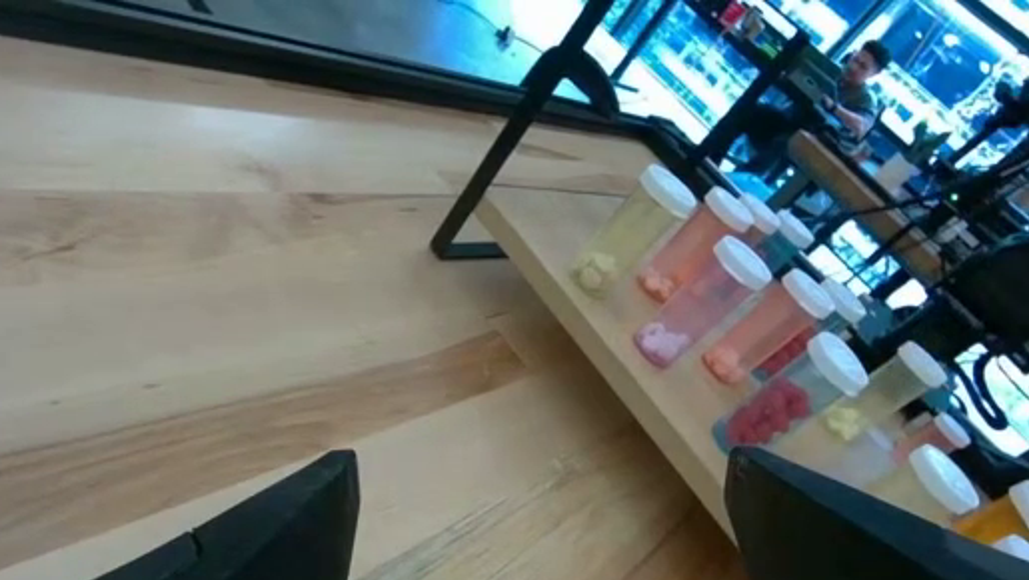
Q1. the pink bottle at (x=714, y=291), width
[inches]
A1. 0.9 inches.

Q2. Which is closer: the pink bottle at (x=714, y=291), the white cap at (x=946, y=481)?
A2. The white cap.

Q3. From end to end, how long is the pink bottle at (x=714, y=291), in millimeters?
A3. 64 millimeters.

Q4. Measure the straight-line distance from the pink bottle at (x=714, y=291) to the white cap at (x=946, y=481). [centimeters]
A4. 11.0 centimeters.

